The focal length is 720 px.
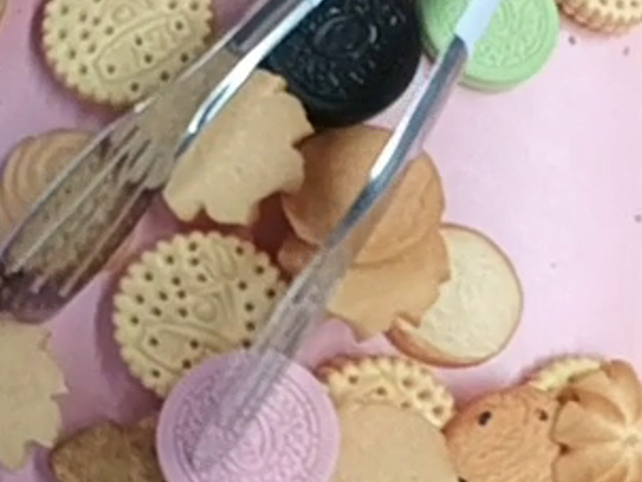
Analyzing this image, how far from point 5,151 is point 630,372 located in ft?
0.62

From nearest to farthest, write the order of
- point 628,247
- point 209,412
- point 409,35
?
point 209,412, point 409,35, point 628,247

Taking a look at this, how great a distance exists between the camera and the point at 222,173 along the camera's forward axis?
17.8 cm

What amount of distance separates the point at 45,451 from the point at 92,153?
8.2cm

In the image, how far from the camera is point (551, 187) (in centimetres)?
20.9

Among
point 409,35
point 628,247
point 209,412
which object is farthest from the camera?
point 628,247

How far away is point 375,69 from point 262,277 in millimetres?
64

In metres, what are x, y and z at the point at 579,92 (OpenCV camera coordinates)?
(0.081, -0.047, 0.212)

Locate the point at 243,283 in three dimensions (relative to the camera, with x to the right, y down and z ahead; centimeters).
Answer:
(-2.0, 1.1, 18.5)

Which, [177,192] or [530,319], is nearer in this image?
[177,192]

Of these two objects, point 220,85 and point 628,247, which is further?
point 628,247

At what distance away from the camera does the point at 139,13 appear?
18.1cm

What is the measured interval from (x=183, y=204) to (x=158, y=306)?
1.06 inches

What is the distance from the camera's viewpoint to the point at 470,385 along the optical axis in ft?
0.66

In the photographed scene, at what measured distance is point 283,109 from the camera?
0.578 ft

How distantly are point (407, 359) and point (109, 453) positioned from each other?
0.272 feet

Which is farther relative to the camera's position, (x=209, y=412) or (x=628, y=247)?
(x=628, y=247)

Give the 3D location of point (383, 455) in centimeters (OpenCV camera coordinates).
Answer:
(1.6, 5.3, 17.0)

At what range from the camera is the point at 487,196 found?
0.20 m

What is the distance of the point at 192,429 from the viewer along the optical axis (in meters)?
0.17

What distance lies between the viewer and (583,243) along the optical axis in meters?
0.21

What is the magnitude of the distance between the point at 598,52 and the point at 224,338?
146mm

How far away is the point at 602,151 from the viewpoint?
0.697ft
